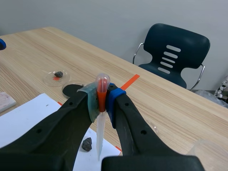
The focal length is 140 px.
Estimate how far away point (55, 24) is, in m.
1.109
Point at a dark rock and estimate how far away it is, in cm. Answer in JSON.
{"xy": [87, 144], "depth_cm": 32.2}
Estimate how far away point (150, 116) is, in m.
0.435
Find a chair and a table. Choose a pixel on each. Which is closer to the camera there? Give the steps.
Chair: pixel (173, 53), depth ≈ 108.4 cm
Table: pixel (171, 103), depth ≈ 49.4 cm
Comparison: 49.4 < 108.4
Closer: table
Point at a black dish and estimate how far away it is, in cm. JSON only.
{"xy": [70, 89], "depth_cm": 46.7}
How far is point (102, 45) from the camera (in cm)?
126.5
